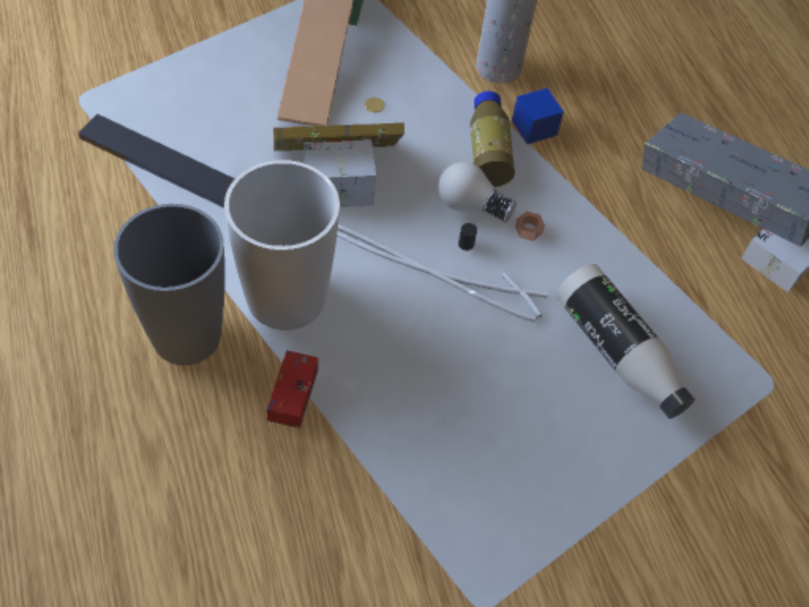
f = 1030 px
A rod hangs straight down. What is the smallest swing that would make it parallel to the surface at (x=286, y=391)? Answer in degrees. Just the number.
90
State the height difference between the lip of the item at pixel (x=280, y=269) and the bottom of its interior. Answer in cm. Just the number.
13.9
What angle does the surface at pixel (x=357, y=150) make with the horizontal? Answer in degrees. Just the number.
0
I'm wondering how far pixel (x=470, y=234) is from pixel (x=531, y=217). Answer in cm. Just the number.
7.8
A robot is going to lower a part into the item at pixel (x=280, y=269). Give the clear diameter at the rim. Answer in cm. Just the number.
9.1
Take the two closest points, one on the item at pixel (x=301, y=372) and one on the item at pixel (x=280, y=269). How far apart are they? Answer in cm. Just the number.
3.2
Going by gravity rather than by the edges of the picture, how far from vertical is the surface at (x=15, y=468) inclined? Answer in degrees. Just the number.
90
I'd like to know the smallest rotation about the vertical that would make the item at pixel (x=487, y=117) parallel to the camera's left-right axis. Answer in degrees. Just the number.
88
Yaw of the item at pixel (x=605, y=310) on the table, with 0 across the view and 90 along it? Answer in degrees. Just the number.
58
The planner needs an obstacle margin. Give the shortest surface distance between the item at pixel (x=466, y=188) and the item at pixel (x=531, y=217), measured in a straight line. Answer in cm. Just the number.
0.6
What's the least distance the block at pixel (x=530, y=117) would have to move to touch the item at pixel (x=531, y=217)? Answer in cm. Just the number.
10.5
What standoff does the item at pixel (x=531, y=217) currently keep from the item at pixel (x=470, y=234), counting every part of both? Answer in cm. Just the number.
4.8
